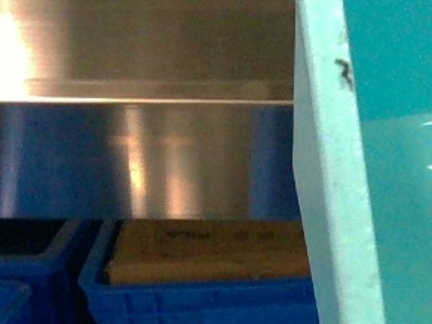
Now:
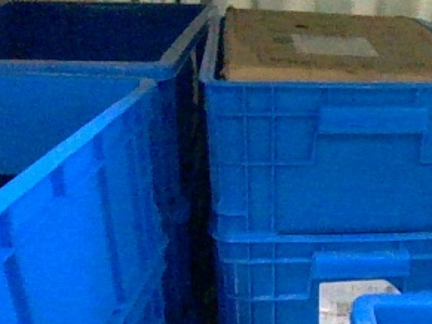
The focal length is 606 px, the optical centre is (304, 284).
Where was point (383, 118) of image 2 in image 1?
[272, 313]
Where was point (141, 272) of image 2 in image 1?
out of view
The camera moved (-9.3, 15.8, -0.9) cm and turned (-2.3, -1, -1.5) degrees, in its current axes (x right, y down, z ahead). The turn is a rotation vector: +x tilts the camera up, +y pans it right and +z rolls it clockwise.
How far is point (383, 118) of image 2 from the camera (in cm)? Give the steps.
Match in image 1: (272, 313)
Lens distortion: small
Corrected for the turn = (272, 313) rotated by (2.3, 1, 1.5) degrees = (282, 288)
Shift in y = 288 - 118 = 170 px
Pixels from centre = 288 - 284 = 4 px
Depth = (focal length · move down - pixels from centre · move ahead) / shift = (606 · 15.8 - 4 · (-0.9)) / 170 = (9574.8 - (-3.6)) / 170 = 9578.4 / 170 = 56.3 cm
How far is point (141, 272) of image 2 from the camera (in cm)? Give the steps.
Match in image 1: out of view, so can't triangulate
Depth ≈ 53.9 cm
